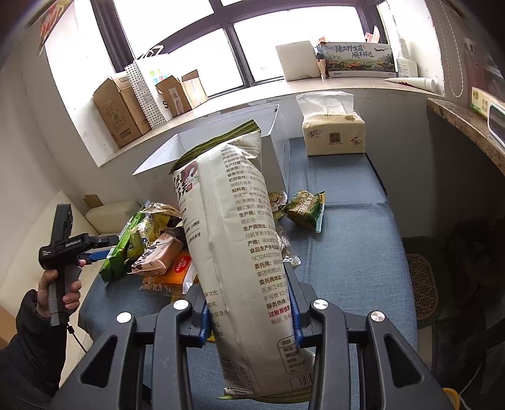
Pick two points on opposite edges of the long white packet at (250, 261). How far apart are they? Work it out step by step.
Physical span: about 4.0 cm
Endpoints: (198, 274), (280, 254)
Span in pixels = sqrt((280 - 198)^2 + (274 - 254)^2) = 84 px
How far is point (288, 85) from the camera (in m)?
0.55
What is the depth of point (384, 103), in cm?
34.8
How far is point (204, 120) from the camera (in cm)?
52.3
